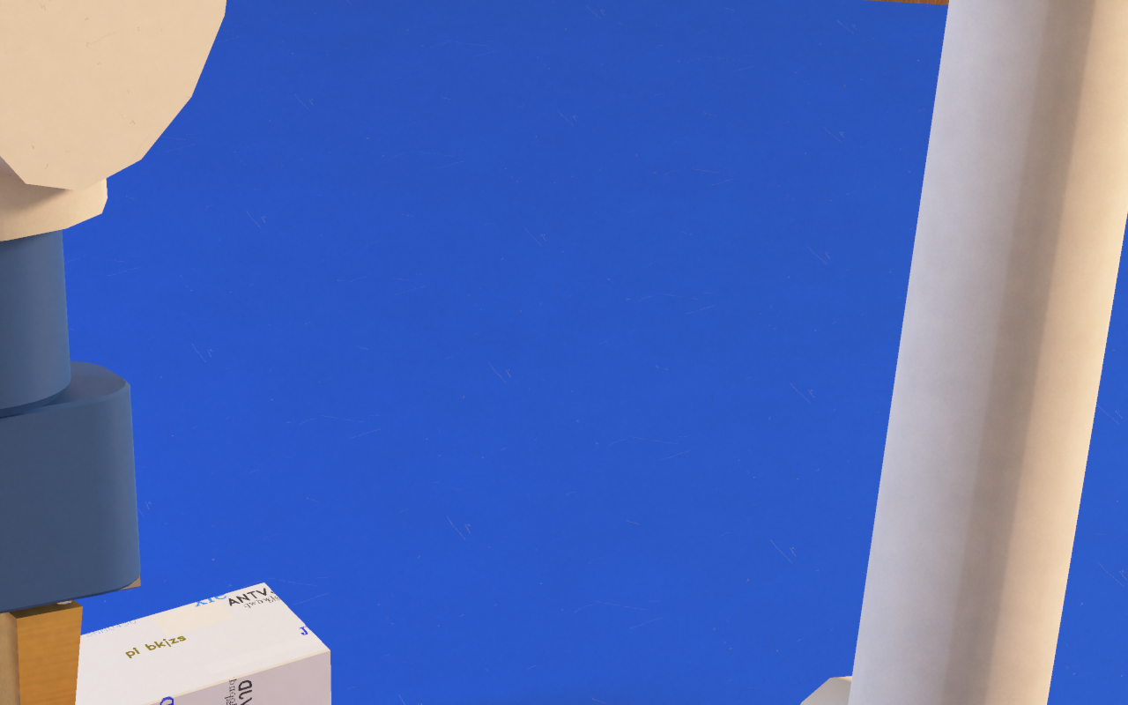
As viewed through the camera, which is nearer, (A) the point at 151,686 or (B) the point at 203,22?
(B) the point at 203,22

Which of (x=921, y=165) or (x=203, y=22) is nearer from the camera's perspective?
(x=203, y=22)

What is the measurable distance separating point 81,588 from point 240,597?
768mm

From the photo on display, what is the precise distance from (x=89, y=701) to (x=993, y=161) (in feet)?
1.657

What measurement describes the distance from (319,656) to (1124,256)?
0.709 metres

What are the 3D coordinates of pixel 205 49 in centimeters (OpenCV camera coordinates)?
(-9.2, -7.7, 99.6)

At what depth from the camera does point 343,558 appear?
1.962 m

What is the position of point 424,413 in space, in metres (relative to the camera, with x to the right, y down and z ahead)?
(-0.075, 0.033, 2.093)

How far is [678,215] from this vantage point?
2.307 meters

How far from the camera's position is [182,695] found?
67.41 inches

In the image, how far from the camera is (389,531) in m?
1.985

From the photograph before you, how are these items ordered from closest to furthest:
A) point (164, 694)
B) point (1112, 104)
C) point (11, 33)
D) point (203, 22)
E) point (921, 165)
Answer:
point (11, 33) → point (203, 22) → point (1112, 104) → point (164, 694) → point (921, 165)

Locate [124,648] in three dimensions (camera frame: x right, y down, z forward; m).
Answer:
(-0.197, 0.132, 1.743)

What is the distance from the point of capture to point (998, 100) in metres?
1.431

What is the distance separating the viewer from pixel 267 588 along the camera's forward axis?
5.869 ft

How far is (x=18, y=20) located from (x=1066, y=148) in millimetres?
593

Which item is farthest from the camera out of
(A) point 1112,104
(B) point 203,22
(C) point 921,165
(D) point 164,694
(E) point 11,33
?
(C) point 921,165

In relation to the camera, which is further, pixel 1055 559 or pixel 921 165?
pixel 921 165

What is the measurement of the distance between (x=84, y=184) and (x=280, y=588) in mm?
980

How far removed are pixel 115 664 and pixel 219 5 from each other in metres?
0.778

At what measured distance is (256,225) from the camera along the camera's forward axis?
228.8 cm

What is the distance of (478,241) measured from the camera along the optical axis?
89.53 inches

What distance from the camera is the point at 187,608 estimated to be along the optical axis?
1773mm
